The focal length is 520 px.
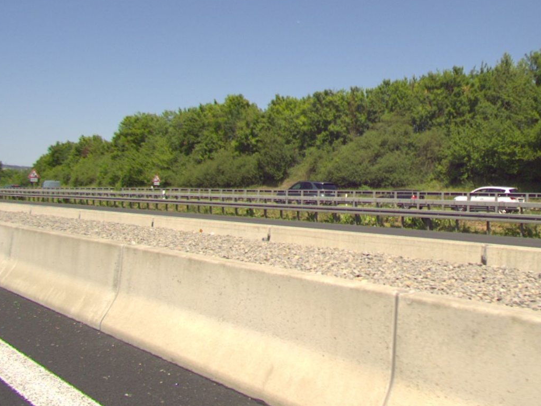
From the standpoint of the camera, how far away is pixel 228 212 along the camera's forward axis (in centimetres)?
3449

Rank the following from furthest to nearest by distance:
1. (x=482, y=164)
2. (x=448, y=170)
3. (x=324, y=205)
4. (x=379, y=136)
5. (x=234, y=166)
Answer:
(x=234, y=166) > (x=379, y=136) > (x=448, y=170) > (x=482, y=164) > (x=324, y=205)

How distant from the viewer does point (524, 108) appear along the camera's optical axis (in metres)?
38.8

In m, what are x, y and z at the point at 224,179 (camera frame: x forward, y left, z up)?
(67.52, 5.53, 2.89)

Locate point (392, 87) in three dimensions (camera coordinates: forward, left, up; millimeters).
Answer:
(60473, -14452, 13347)

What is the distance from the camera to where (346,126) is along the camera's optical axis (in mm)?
57574

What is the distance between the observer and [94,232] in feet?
30.3

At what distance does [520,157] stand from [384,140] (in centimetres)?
1432

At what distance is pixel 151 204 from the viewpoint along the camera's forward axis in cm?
3810

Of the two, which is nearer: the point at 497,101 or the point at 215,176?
the point at 497,101

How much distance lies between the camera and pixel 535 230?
17578mm

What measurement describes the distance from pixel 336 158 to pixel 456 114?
13.9 m

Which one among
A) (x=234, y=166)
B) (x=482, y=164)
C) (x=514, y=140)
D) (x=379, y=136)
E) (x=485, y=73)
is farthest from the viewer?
(x=234, y=166)

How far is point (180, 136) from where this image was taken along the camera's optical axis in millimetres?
81891

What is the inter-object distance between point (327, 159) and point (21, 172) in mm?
35130

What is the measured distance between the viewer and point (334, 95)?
6018cm

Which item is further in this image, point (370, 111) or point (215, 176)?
point (215, 176)

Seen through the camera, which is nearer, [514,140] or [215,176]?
[514,140]

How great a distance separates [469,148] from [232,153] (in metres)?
38.0

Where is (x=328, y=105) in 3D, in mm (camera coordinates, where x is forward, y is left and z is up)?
(59963, -6726, 10934)

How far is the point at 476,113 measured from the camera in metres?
44.9

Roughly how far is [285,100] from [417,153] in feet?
102

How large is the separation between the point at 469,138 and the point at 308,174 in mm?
21064
